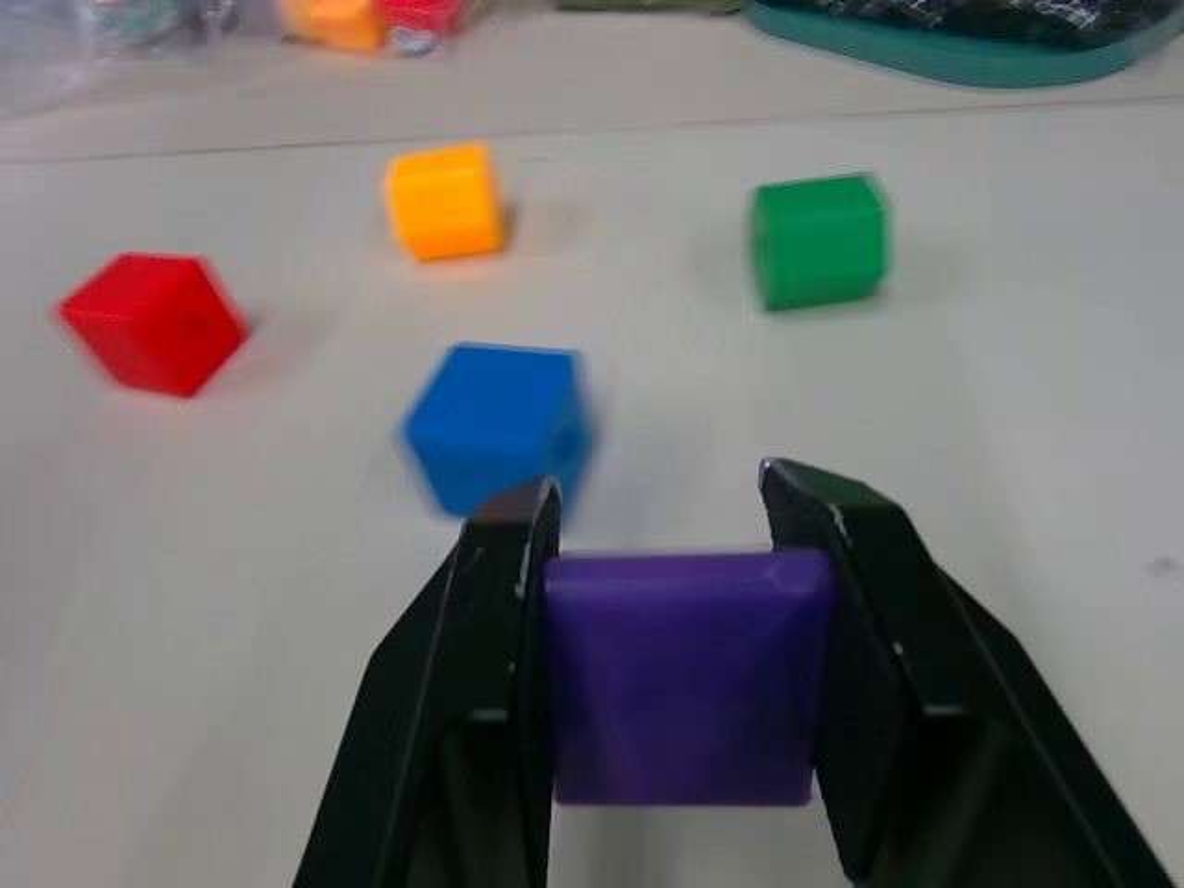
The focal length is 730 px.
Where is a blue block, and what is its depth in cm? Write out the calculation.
Position in the image: (500, 420)
Edges: (406, 437), (586, 414)
Apparent size = √((586 - 406)² + (437 - 414)²) = 181 px
Real size ≈ 3.9 cm
Depth = focal length × real size / apparent size = 730 × 3.9 / 181 = 15.7 cm
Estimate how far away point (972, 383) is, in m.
0.173
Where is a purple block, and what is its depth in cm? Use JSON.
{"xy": [685, 655], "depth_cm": 7.3}
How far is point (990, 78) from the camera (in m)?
0.283
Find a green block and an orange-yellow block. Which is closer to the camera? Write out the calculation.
Green block: pixel (820, 235), depth ≈ 18.2 cm
Orange-yellow block: pixel (441, 193), depth ≈ 22.5 cm
Depths: 18.2 < 22.5
Closer to the camera: green block
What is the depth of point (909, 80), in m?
0.308
